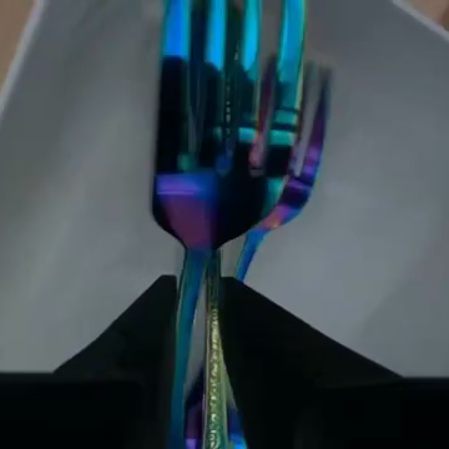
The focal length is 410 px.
how far the iridescent blue-purple fork at pixel (200,137) from gripper fingers
Answer: 4.3 cm
